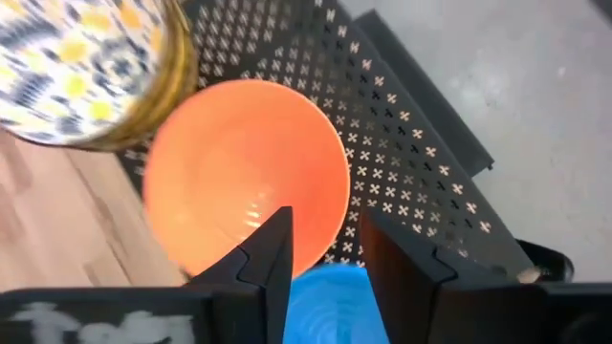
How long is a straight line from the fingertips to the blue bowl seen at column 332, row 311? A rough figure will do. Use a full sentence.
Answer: Measured at the fingertips, my distance to the blue bowl seen at column 332, row 311 is 5 inches.
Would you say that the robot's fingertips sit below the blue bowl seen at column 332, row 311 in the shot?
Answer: No.
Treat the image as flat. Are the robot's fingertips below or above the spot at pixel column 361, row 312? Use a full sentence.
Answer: The robot's fingertips appear above the spot at pixel column 361, row 312 in the image.
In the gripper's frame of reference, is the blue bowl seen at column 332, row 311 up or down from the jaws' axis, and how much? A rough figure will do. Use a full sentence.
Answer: The TCP, moving up or down in the tool frame to center on the blue bowl seen at column 332, row 311, needs to go 4 inches down.
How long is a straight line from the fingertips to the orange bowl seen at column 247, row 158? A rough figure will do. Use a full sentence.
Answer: Measured at the fingertips, my distance to the orange bowl seen at column 247, row 158 is 5 inches.
